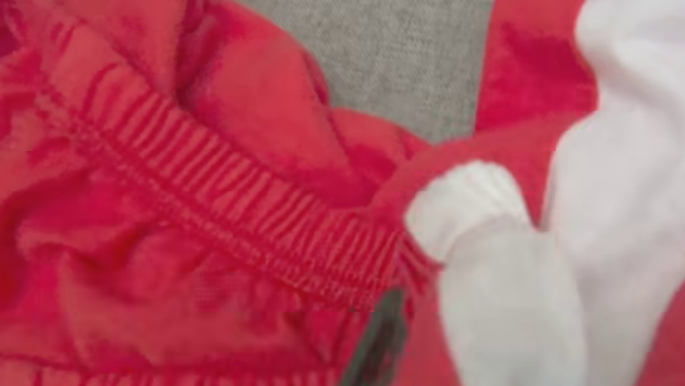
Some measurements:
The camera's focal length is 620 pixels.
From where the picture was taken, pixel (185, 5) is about one hundred seventy-five millimetres away.
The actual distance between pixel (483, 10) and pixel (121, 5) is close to ninety-one millimetres.
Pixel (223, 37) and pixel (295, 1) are twenty-five millimetres apart.
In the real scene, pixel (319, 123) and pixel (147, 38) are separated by forty-nine millimetres, point to point.
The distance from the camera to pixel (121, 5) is one hundred seventy-two millimetres.
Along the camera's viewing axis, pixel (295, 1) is one hundred eighty-nine millimetres out.
